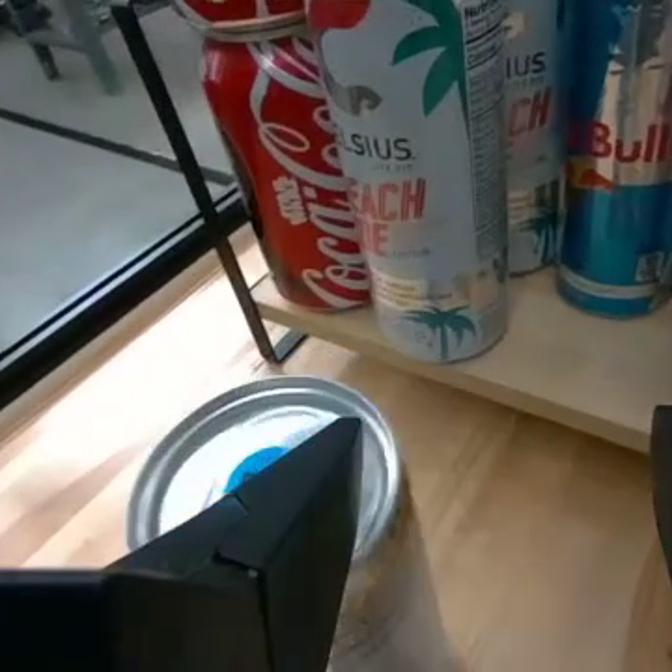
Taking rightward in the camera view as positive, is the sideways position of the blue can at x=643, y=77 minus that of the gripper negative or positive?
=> Positive
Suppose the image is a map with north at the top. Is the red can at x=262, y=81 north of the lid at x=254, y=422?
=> Yes
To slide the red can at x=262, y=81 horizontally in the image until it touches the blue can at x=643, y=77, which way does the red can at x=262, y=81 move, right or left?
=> Right
